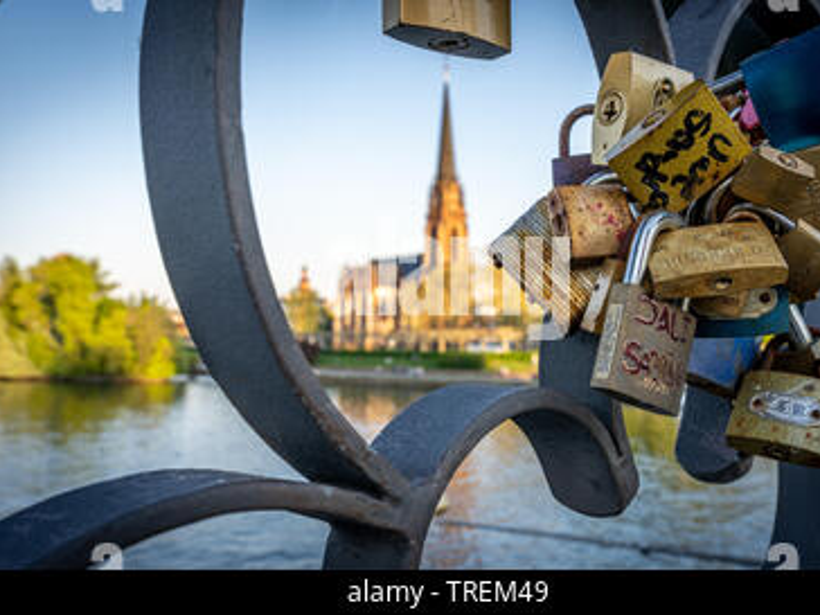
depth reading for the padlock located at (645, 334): 381mm
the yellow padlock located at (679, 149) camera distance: 391mm
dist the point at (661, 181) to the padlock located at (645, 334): 63mm
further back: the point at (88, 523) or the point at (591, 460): the point at (591, 460)
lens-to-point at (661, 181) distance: 398mm
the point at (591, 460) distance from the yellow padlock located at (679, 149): 148mm
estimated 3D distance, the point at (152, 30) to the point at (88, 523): 156mm
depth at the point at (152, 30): 329mm
